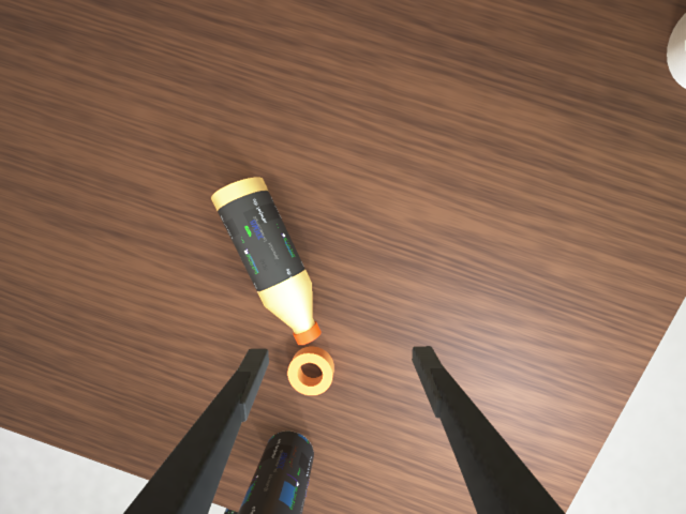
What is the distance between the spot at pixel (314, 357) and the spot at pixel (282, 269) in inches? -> 5 in
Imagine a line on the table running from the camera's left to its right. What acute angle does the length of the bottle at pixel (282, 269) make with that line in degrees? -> 66 deg
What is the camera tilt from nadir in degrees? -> 10 deg
